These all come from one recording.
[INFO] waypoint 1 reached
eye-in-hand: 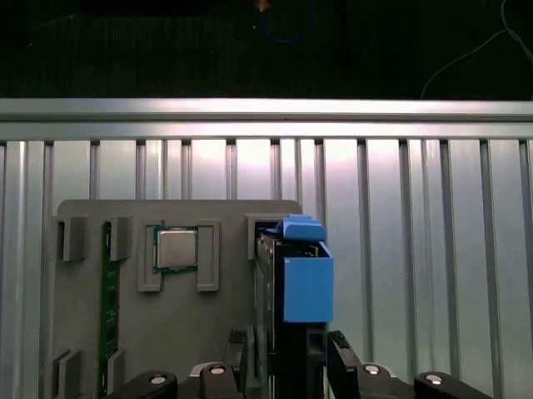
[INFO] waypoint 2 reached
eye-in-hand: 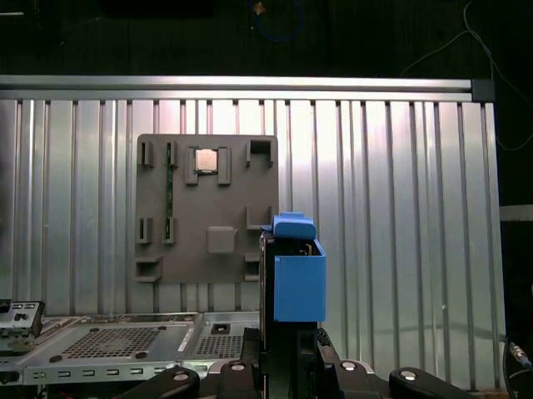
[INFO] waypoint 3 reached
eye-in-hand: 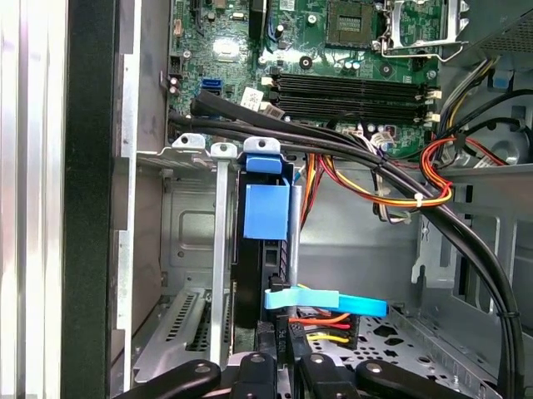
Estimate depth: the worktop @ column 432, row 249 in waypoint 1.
approximately 11.7 in
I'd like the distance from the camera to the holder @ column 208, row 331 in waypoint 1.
approximately 10.8 in
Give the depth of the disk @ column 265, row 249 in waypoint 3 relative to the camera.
approximately 6.3 in
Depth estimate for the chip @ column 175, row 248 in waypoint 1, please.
approximately 10.5 in
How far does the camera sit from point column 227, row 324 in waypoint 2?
approximately 18.0 in
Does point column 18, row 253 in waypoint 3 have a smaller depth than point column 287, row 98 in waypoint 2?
yes
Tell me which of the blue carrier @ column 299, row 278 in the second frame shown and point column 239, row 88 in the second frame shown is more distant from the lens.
point column 239, row 88 in the second frame shown
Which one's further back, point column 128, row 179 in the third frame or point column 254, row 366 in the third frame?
point column 128, row 179 in the third frame
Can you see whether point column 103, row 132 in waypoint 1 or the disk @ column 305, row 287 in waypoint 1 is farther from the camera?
point column 103, row 132 in waypoint 1
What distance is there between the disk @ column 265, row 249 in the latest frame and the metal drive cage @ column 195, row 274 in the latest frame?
approximately 6.6 in
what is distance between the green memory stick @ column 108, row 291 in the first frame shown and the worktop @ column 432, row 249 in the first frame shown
approximately 11.0 in
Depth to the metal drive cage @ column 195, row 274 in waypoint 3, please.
approximately 12.2 in
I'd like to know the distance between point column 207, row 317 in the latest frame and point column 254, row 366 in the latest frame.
approximately 7.2 in
